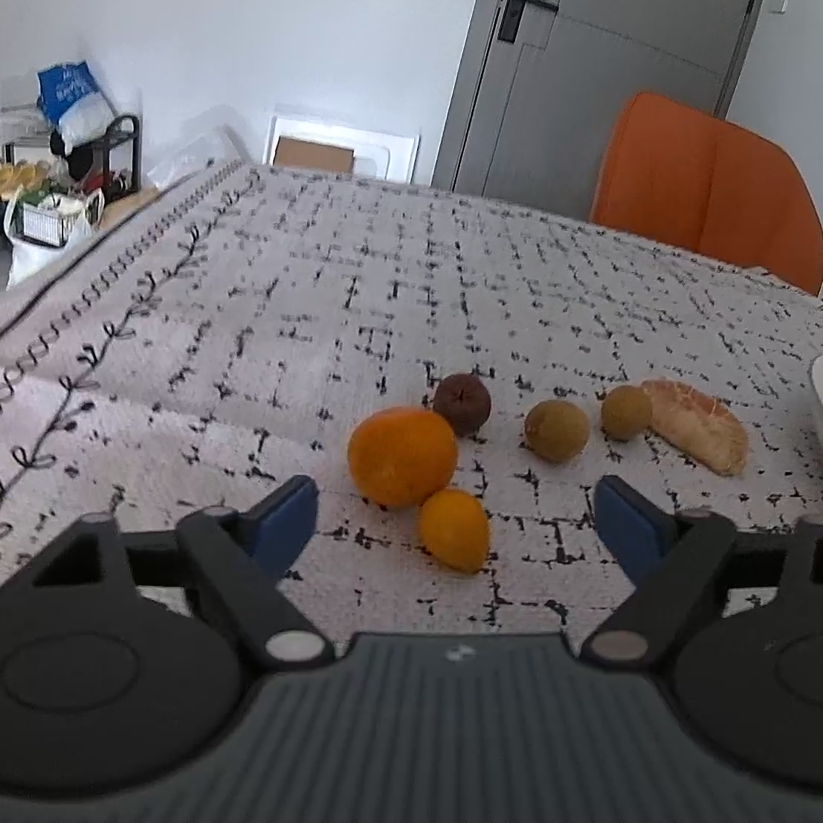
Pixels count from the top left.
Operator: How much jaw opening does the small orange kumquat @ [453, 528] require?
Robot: About 2.5 cm.
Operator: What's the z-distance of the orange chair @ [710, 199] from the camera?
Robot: About 81.5 cm.
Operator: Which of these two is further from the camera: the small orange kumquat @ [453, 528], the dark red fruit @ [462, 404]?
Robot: The dark red fruit.
